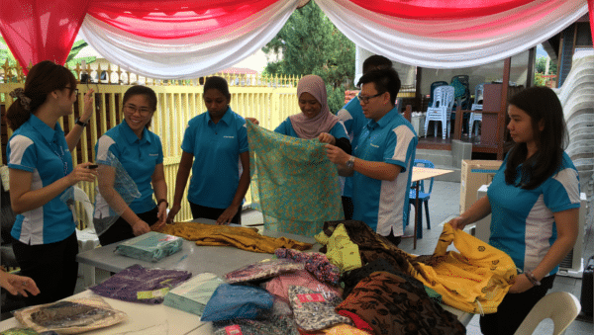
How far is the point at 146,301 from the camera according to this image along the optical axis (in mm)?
1854

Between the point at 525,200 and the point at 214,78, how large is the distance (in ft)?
6.42

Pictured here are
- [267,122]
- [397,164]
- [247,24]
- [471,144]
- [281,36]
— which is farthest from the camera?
[281,36]

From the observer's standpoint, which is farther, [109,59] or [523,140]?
[109,59]

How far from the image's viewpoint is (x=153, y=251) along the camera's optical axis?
232 centimetres

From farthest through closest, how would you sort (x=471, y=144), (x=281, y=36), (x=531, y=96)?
(x=281, y=36)
(x=471, y=144)
(x=531, y=96)

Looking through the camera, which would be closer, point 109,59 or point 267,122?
point 109,59

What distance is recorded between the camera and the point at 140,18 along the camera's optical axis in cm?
374

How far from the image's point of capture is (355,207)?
2.73 metres

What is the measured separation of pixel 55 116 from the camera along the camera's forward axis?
234 centimetres

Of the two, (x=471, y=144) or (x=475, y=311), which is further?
(x=471, y=144)

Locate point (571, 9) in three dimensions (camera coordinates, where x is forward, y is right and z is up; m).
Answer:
(2.77, 1.66, 0.95)

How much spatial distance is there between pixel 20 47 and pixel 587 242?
621cm

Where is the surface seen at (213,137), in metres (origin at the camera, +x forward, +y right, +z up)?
(3.07, -0.56, 0.20)

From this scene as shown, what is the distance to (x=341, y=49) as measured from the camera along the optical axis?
14.6 m

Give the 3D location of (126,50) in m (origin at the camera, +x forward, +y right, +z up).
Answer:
(3.88, -1.44, 0.99)

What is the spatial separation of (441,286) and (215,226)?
4.64 ft

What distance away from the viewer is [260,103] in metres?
7.47

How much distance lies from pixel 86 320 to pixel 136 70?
9.24 ft

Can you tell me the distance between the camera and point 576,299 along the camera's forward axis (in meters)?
1.80

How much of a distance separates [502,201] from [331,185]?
104cm

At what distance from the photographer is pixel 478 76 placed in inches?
503

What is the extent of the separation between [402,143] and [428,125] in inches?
410
